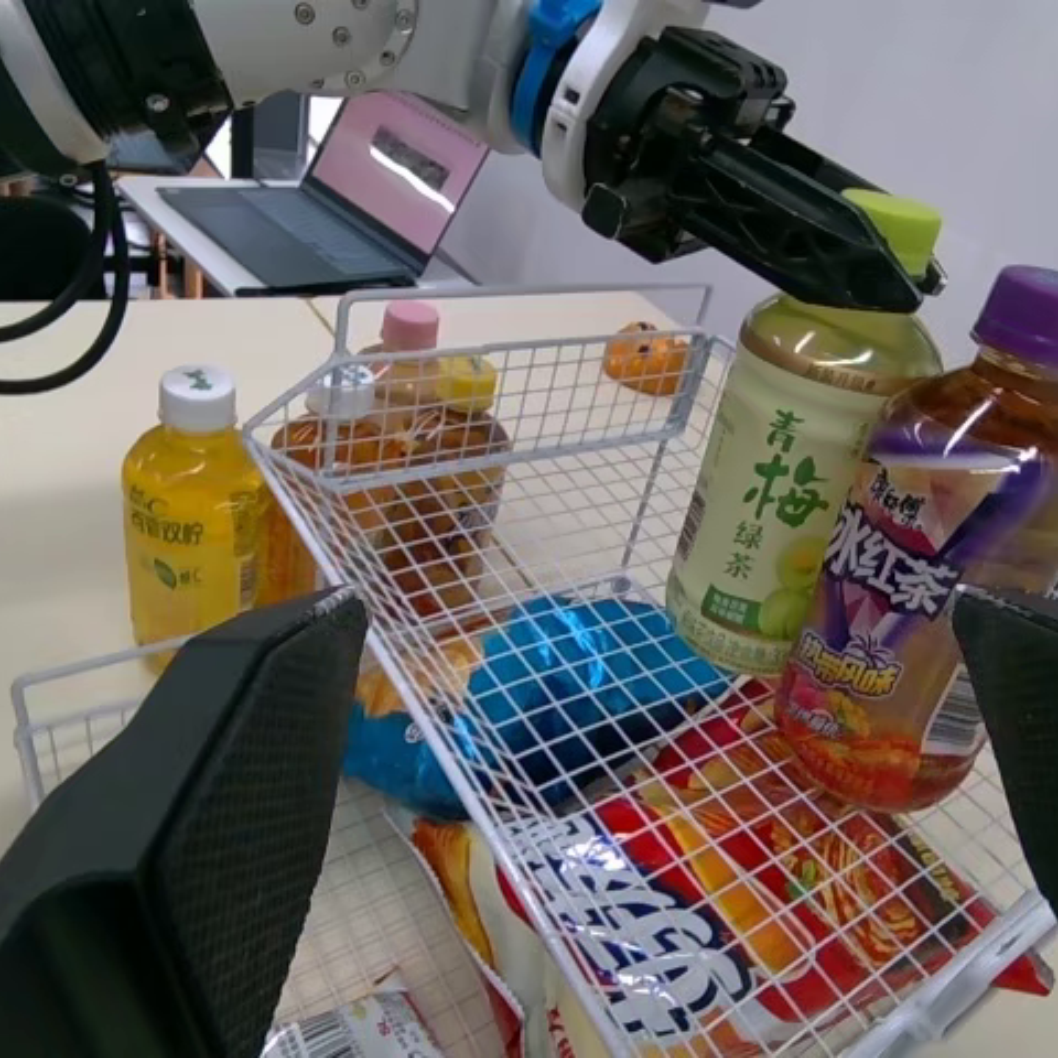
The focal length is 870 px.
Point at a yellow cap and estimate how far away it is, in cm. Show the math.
Location: (466, 386)
Endpoints: (437, 383), (497, 383)
Span in pixels = 497 - 437 = 60 px
True span ≈ 2.8 cm
Distance from the camera = focal length × true span / span in pixels = 870 × 2.8 / 60 = 40.6 cm
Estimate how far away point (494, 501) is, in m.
0.446
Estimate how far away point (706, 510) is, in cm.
27.3
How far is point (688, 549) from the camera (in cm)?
28.4
